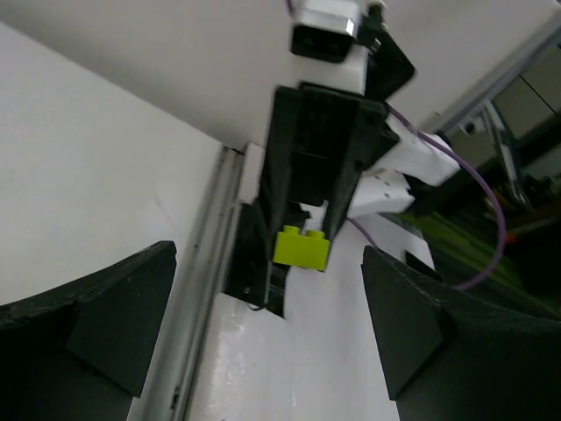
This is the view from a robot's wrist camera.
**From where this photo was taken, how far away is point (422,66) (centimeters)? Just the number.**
65.3

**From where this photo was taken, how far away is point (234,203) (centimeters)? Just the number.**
67.7

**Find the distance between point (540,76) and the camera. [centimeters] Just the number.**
290.1

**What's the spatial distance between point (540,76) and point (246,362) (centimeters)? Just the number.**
358.2

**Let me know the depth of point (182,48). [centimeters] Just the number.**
66.1

